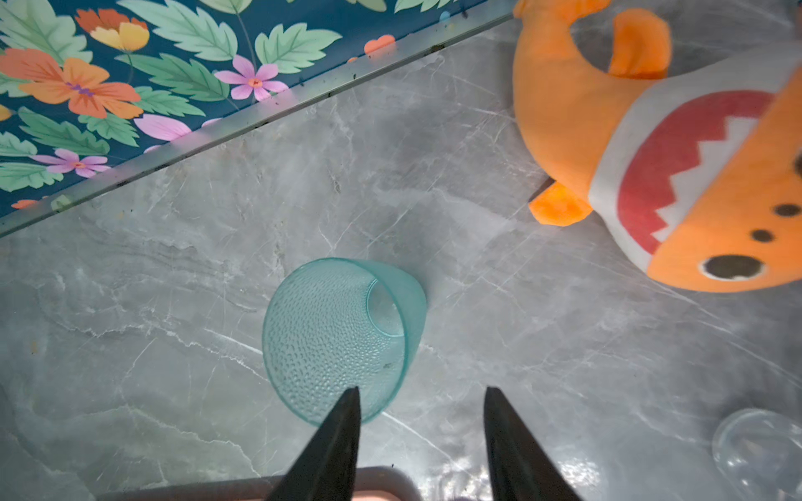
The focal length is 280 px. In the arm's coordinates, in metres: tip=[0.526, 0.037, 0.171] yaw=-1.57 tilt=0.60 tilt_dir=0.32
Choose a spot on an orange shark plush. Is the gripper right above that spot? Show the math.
Orange shark plush: at (675, 153)
Spot straight below the gripper: (451, 327)
Error right in the picture ~ 0.121 m
Error up in the picture ~ 0.099 m
Picture right, in the arm's axes = (cos(yaw), sin(yaw)) = (cos(-1.57), sin(-1.57)) = (0.001, -1.000)
Picture up, in the arm's axes = (-sin(yaw), cos(yaw)) = (1.000, 0.001)
Move = error right * picture right + error up * picture up = 0.121 * (0.001, -1.000) + 0.099 * (1.000, 0.001) = (0.099, -0.121) m
Goal = tip + move = (0.526, 0.037) + (0.099, -0.121) = (0.625, -0.084) m
Length of the move = sqrt(0.099**2 + (-0.121)**2) = 0.156 m
Lined up (within 0.02 m)? 0.156 >= 0.02, so no
